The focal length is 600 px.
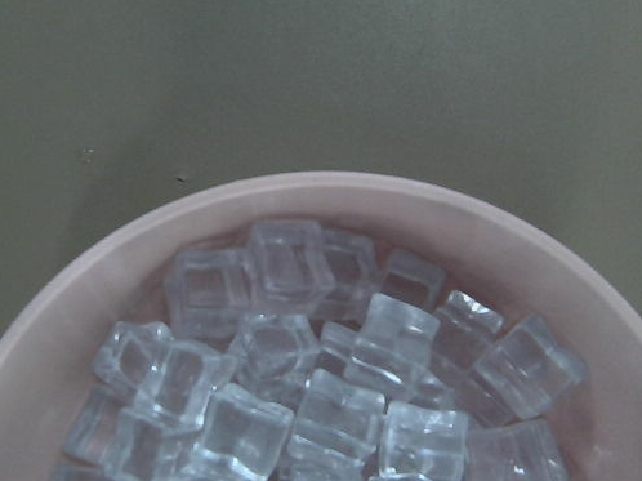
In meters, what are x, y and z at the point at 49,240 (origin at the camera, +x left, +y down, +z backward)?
(0.112, 0.000, -0.241)

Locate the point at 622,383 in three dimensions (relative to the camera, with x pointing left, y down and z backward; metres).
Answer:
(-0.083, 0.040, -0.167)

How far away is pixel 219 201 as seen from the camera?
149mm

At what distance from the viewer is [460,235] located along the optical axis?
6.66 inches

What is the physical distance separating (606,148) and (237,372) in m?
0.175

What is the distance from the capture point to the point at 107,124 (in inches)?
9.48

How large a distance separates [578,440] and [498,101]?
13.3 cm

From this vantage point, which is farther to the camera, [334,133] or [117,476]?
[334,133]

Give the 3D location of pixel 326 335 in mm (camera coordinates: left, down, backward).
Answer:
(-2, 30, -188)

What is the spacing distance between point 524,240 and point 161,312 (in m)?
0.113

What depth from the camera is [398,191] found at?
0.495 ft

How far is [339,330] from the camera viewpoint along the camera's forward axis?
0.188m

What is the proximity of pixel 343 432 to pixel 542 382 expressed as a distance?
0.064m

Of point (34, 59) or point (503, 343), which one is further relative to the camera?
point (34, 59)

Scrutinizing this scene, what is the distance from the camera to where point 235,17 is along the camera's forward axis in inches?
9.53

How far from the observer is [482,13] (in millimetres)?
247

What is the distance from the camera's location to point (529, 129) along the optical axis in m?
0.249

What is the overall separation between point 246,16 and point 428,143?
3.54 inches

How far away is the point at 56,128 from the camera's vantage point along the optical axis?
0.240 m

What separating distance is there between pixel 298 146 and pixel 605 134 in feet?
0.411

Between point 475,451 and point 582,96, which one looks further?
point 582,96
